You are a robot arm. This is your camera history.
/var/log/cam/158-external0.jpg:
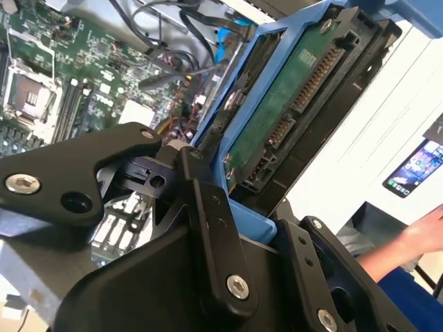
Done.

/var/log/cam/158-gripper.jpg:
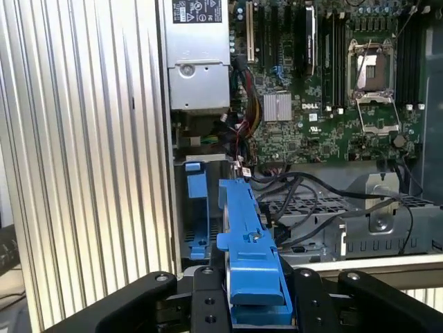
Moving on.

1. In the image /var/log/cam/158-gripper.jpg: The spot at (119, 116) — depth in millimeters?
about 465 millimeters
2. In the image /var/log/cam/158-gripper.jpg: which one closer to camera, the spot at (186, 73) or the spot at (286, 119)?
the spot at (186, 73)
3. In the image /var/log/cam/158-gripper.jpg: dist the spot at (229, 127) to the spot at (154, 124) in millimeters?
about 132 millimeters
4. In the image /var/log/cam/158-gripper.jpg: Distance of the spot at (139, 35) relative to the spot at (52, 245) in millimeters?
about 398 millimeters
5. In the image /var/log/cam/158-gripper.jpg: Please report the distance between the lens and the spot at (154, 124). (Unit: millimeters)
about 468 millimeters
